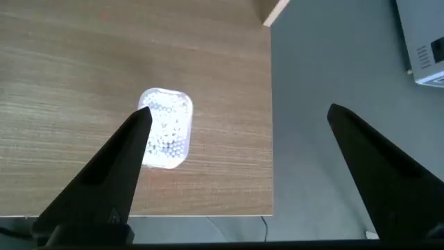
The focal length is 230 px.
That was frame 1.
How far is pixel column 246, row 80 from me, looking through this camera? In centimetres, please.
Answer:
39
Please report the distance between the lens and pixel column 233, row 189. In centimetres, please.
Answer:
34
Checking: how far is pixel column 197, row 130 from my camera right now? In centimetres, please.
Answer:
35
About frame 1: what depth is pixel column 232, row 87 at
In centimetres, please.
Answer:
38
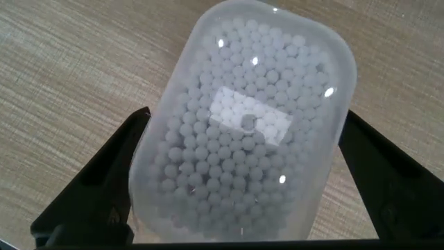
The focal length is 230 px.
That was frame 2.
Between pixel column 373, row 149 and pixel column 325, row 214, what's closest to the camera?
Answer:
pixel column 373, row 149
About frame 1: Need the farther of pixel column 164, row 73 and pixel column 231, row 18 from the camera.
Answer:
pixel column 231, row 18
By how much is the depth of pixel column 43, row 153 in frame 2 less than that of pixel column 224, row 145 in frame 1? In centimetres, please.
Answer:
20
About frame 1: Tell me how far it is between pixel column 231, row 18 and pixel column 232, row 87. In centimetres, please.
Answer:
13
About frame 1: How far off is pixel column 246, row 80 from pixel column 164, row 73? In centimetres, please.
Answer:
14
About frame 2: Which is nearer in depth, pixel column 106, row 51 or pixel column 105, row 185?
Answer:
pixel column 105, row 185
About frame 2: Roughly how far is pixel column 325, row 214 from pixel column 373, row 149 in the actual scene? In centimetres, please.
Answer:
9
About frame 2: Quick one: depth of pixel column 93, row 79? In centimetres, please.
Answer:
17
